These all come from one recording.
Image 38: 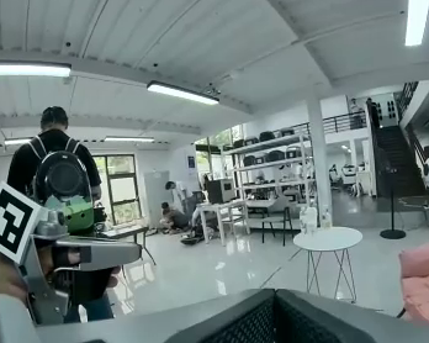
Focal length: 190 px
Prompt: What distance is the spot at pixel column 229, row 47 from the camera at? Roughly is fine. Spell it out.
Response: Two hundred thirty-four centimetres.

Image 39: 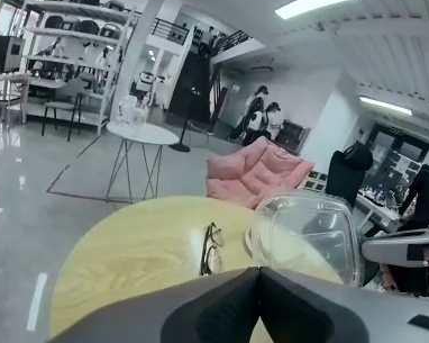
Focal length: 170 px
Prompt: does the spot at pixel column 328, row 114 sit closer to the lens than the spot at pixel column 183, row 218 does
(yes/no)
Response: No.

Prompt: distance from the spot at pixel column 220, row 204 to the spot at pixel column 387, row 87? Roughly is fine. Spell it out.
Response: Four hundred twelve centimetres.

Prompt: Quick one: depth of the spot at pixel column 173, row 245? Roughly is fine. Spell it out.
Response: Thirty-three centimetres.

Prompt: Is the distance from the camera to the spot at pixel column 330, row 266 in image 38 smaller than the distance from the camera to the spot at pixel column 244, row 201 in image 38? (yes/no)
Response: Yes.

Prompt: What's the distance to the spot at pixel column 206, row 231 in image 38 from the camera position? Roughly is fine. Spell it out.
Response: Three hundred eighty-nine centimetres.

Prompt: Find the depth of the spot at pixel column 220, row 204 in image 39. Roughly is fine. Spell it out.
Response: Fifty-three centimetres.

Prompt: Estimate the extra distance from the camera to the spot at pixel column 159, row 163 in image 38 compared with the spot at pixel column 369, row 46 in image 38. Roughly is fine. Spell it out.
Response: Four hundred forty-eight centimetres.

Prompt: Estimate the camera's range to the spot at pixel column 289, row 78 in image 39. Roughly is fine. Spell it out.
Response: Three hundred eighty-two centimetres.

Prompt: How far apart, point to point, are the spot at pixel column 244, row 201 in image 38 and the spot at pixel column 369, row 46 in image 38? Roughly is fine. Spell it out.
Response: Three hundred forty-six centimetres.

